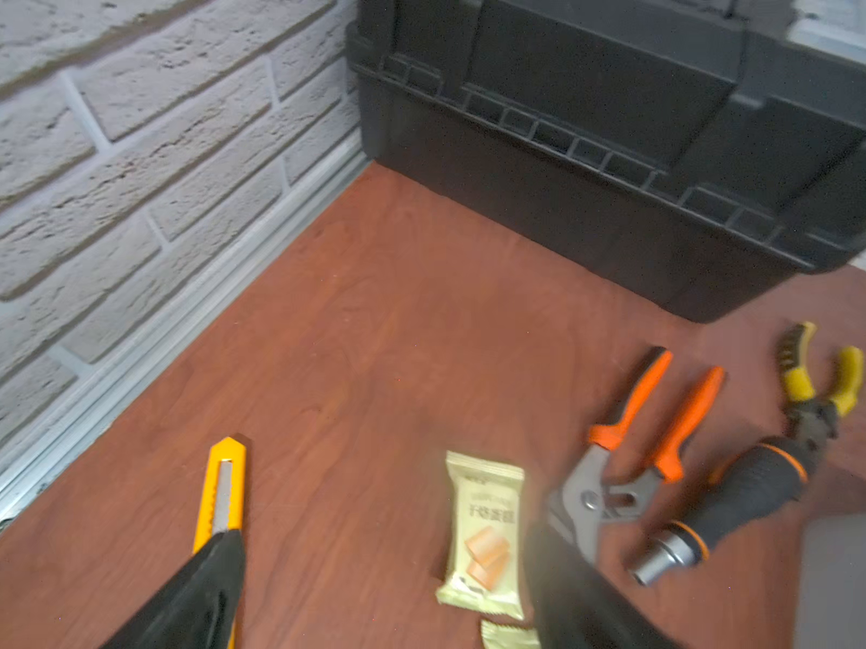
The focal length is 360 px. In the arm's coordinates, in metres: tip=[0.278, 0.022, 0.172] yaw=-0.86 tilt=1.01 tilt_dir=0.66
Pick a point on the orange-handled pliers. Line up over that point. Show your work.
Orange-handled pliers: pixel (579, 508)
Going straight down, the gripper lands at: (367, 551)
Gap right in the image ≈ 0.141 m
Gap up in the image ≈ 0.023 m
Image right, in the arm's axes = (cos(yaw), sin(yaw)) = (cos(-0.86), sin(-0.86)) = (0.652, -0.758)
Image up, in the arm's axes = (-sin(yaw), cos(yaw)) = (0.758, 0.652)
Move = gap right × image right + gap up × image up = 0.141 × (0.652, -0.758) + 0.023 × (0.758, 0.652) = (0.109, -0.092) m
Goal = tip + move = (0.278, 0.022) + (0.109, -0.092) = (0.387, -0.070) m
Distance to move = √(0.109² + (-0.092)²) = 0.143 m
Lined up already (within 0.02 m)? 0.143 ≥ 0.02, so no
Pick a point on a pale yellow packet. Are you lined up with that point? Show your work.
Pale yellow packet: pixel (482, 580)
Going straight down, the gripper lands at: (367, 551)
Gap right in the image ≈ 0.069 m
Gap up in the image ≈ -0.015 m
Image right, in the arm's axes = (cos(yaw), sin(yaw)) = (cos(-0.86), sin(-0.86)) = (0.652, -0.758)
Image up, in the arm's axes = (-sin(yaw), cos(yaw)) = (0.758, 0.652)
Move = gap right × image right + gap up × image up = 0.069 × (0.652, -0.758) + (-0.015) × (0.758, 0.652) = (0.034, -0.062) m
Goal = tip + move = (0.278, 0.022) + (0.034, -0.062) = (0.312, -0.040) m
Distance to move = √(0.034² + (-0.062)²) = 0.071 m
Lined up (within 0.02 m)? 0.071 ≥ 0.02, so no
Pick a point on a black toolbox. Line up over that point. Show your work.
Black toolbox: pixel (691, 152)
Going straight down, the gripper lands at: (367, 551)
Gap right in the image ≈ 0.207 m
Gap up in the image ≈ 0.213 m
Image right, in the arm's axes = (cos(yaw), sin(yaw)) = (cos(-0.86), sin(-0.86)) = (0.652, -0.758)
Image up, in the arm's axes = (-sin(yaw), cos(yaw)) = (0.758, 0.652)
Move = gap right × image right + gap up × image up = 0.207 × (0.652, -0.758) + 0.213 × (0.758, 0.652) = (0.296, -0.018) m
Goal = tip + move = (0.278, 0.022) + (0.296, -0.018) = (0.574, 0.004) m
Distance to move = √(0.296² + (-0.018)²) = 0.297 m
Lined up already (within 0.02 m)? 0.297 ≥ 0.02, so no
